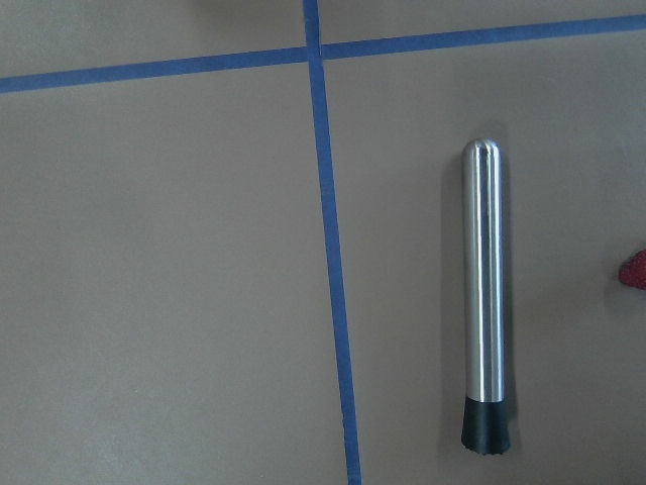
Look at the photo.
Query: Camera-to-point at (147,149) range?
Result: roughly 31.9 centimetres
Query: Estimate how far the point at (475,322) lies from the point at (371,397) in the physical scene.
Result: roughly 9.1 centimetres
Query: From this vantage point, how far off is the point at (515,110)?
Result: roughly 31.5 centimetres
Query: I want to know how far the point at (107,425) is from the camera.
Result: roughly 34.0 centimetres
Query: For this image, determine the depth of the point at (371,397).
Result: roughly 33.7 centimetres
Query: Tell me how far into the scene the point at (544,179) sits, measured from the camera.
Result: roughly 32.0 centimetres
